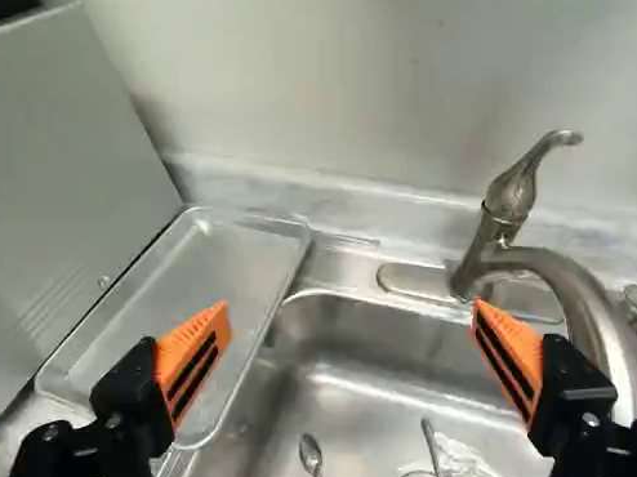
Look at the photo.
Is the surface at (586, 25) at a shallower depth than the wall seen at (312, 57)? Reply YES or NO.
YES
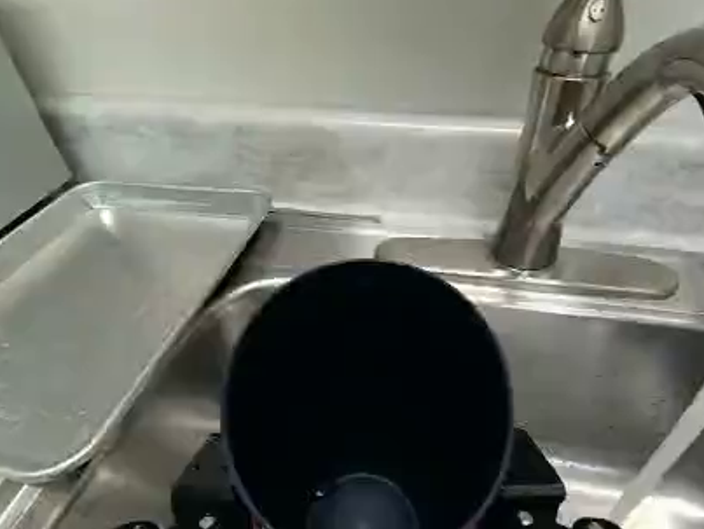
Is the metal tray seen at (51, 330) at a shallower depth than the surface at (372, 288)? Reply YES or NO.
NO
